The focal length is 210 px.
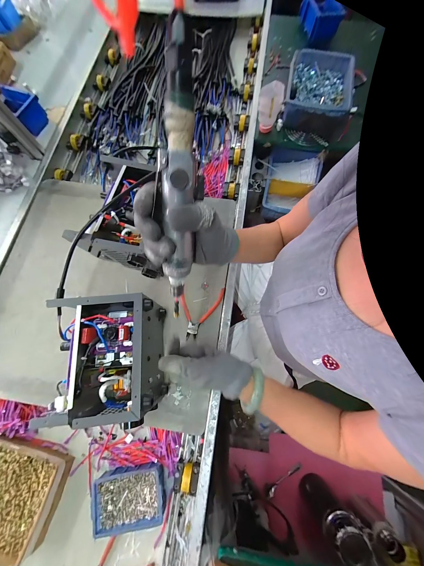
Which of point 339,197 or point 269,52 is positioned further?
point 269,52

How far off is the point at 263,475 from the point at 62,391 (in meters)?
0.76

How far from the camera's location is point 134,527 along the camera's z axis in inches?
16.90

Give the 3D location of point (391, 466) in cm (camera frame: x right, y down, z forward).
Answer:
(21.3, 21.8, 24.9)

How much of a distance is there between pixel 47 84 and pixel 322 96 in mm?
1231

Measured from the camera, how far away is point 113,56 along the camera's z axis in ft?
2.66

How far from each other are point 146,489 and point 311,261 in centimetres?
57.9

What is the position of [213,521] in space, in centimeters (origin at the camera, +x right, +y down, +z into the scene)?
(0.3, 49.7, 43.7)

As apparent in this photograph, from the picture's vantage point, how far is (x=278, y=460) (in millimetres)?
770

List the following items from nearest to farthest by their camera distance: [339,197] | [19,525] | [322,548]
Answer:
1. [339,197]
2. [19,525]
3. [322,548]

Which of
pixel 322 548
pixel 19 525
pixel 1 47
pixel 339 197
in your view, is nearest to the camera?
pixel 339 197

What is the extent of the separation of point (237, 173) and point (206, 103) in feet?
1.03

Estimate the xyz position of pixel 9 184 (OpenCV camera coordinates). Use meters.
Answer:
(-0.587, -0.286, 0.608)

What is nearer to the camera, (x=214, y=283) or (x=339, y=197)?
(x=339, y=197)

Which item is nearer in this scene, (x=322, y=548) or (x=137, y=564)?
(x=137, y=564)

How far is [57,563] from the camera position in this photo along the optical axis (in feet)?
1.52

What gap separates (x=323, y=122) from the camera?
0.62 m

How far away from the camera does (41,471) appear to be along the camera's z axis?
1.558 feet

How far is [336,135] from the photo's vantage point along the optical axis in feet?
2.09

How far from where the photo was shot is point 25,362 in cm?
49.3

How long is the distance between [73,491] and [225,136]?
1166 mm

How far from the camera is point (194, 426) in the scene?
1.484 feet

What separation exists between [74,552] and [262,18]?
1857 millimetres
